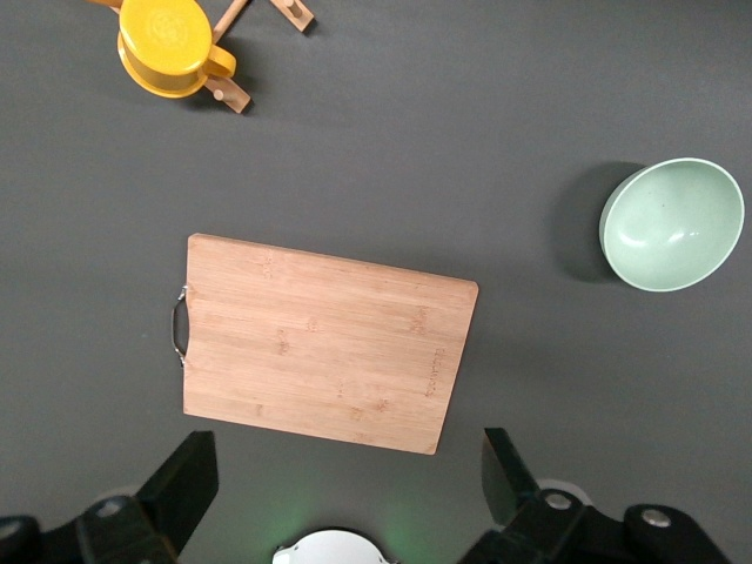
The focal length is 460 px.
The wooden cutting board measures 0.327m across.
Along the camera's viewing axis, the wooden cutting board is 0.548m out.
